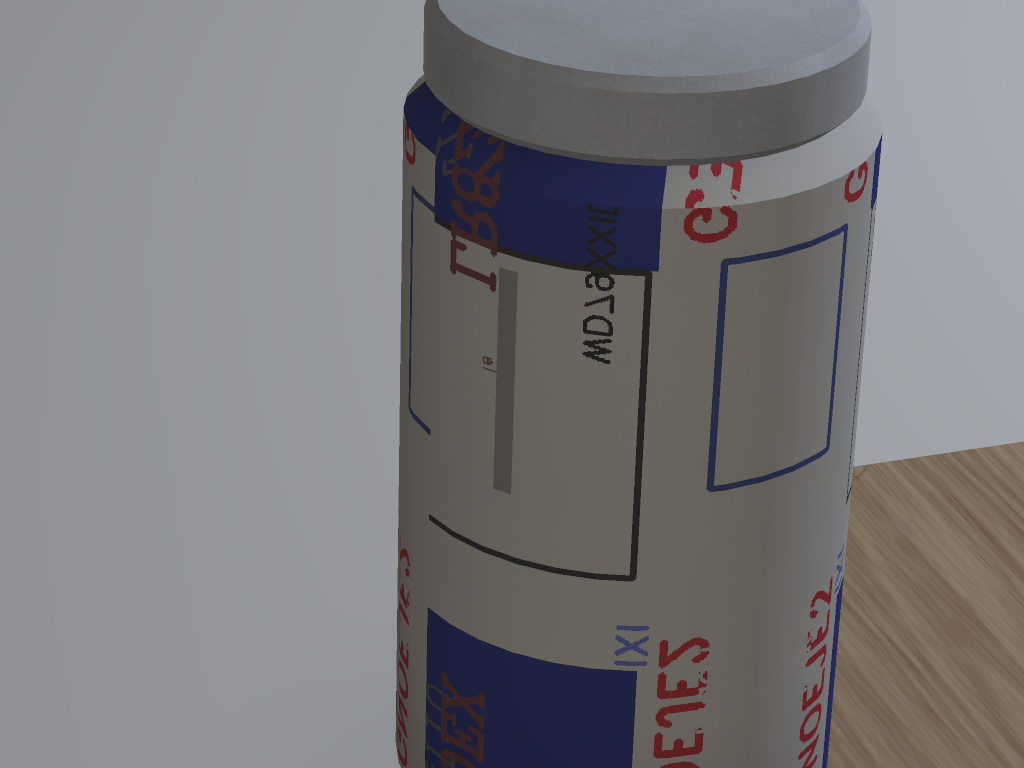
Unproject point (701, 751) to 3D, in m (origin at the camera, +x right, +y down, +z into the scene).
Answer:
(0.032, 0.063, 0.531)

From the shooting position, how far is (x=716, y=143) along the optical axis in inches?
18.99

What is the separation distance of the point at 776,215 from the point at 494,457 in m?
0.063

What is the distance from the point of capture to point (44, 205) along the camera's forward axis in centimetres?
80.5

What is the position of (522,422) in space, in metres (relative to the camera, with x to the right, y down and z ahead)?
(0.002, 0.006, 0.505)

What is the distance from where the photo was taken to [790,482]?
1.690 feet

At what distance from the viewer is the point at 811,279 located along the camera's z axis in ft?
1.638

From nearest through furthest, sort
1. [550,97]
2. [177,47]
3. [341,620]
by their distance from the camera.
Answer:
[550,97], [341,620], [177,47]

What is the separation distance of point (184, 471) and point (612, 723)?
18.1 centimetres

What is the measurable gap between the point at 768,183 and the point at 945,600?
17.4cm

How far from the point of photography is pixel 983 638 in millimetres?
623

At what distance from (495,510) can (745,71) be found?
0.087 metres

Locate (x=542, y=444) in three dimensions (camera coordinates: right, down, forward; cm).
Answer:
(0.5, 1.0, 50.5)

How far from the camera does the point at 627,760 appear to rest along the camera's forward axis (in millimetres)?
529

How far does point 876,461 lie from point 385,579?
0.399ft

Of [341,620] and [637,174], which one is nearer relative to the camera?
[637,174]

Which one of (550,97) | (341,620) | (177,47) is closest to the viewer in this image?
(550,97)

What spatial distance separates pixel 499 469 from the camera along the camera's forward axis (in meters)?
0.511

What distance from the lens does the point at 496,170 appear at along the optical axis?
490mm

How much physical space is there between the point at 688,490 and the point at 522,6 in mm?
83

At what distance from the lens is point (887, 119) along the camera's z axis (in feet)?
2.869

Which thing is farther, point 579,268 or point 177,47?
point 177,47
